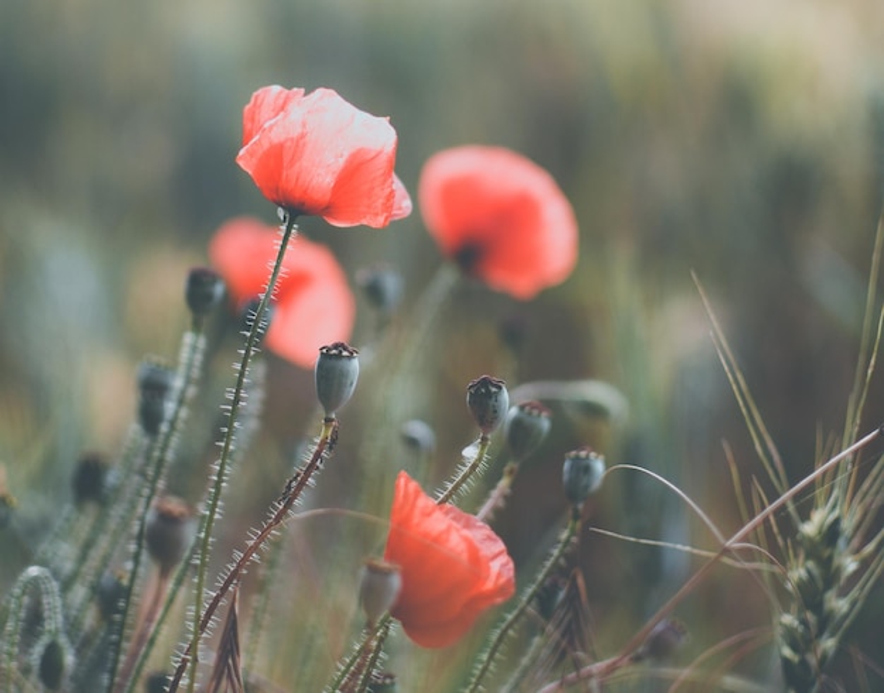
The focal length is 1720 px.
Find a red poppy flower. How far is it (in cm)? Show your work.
Pixel: (444, 566)
Endpoints: (403, 472), (465, 633)
Apparent size = √((465 − 403)² + (633 − 472)²) = 173 px
Real size ≈ 4.0 cm
Distance = focal length × real size ÷ apparent size = 1720 × 4.0 ÷ 173 = 39.8 cm
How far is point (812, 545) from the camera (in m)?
0.427
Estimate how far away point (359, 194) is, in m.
0.424
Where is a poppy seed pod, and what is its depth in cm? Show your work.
Pixel: (168, 532)
Endpoints: (164, 573), (172, 497)
Apparent size = √((172 − 164)² + (573 − 497)²) = 76 px
Real size ≈ 2.0 cm
Distance = focal length × real size ÷ apparent size = 1720 × 2.0 ÷ 76 = 45.3 cm
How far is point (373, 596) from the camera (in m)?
0.383
